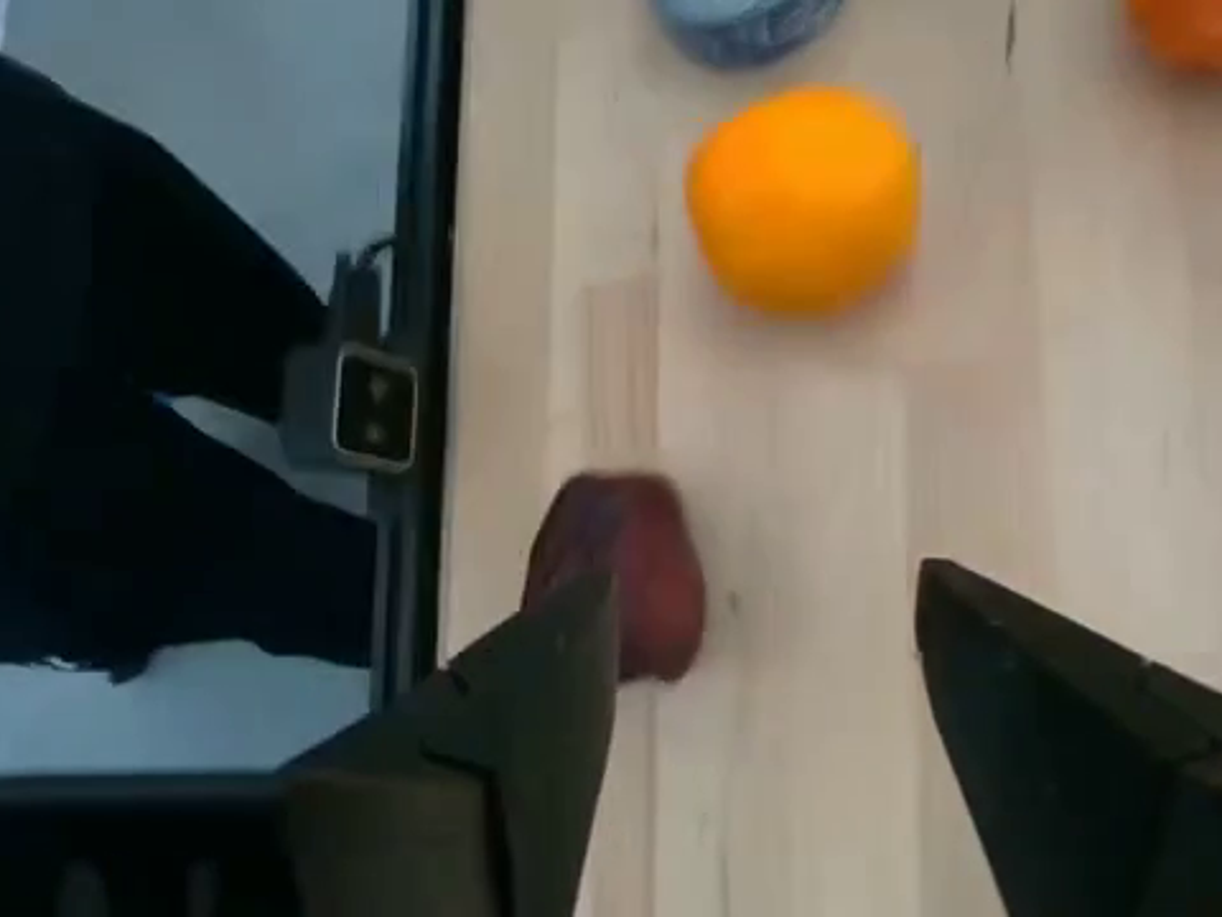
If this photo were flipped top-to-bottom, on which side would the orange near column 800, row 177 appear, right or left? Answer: right
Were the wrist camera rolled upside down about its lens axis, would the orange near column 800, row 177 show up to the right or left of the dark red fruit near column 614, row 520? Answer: left
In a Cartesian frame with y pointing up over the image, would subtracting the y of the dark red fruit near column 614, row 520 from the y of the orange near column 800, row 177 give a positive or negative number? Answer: positive
